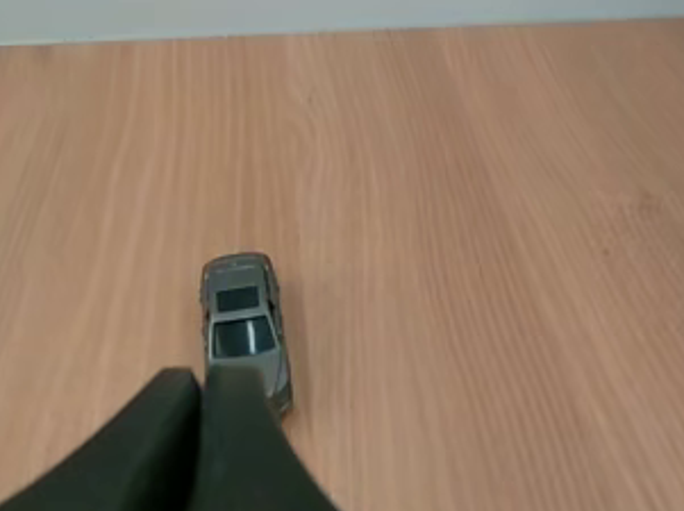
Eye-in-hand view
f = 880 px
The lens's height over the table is 224 mm.
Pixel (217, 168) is 0 mm above the table.
